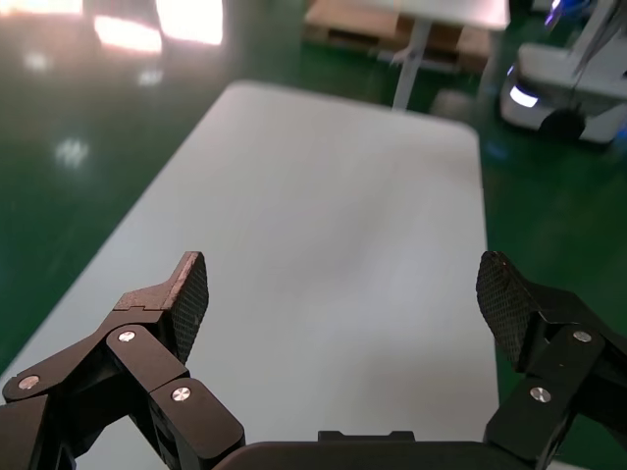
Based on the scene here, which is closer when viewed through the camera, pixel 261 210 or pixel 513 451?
pixel 513 451

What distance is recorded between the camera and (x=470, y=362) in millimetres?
553

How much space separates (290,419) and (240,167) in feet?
1.330

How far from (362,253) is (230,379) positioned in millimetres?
268

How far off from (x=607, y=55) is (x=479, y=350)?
150.6 cm

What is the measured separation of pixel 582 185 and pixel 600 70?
1.412 ft

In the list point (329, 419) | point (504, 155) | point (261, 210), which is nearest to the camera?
point (329, 419)

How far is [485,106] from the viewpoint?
183.6 cm

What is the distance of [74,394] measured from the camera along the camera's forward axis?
0.306 ft

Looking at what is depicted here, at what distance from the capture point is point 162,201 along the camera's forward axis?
62.1cm

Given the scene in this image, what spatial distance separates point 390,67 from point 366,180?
5.093 ft

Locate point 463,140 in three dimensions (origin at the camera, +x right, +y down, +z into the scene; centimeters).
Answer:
(31.0, -19.5, 88.8)

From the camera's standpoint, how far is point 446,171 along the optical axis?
2.655 ft

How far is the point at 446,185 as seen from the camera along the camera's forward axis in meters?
0.780

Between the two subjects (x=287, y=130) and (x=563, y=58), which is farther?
(x=563, y=58)

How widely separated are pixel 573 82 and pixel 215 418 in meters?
1.924

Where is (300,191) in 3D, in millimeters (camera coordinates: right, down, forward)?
(-21, -70, 694)

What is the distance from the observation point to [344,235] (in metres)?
0.652

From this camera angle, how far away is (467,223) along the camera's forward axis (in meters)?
0.726

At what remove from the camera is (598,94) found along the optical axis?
5.259 feet

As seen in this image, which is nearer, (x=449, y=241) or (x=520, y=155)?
(x=449, y=241)

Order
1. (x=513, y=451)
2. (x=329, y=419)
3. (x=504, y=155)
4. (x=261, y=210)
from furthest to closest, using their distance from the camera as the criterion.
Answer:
(x=504, y=155)
(x=261, y=210)
(x=329, y=419)
(x=513, y=451)

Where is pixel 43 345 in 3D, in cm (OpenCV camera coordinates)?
(-29.2, 12.0, 45.4)
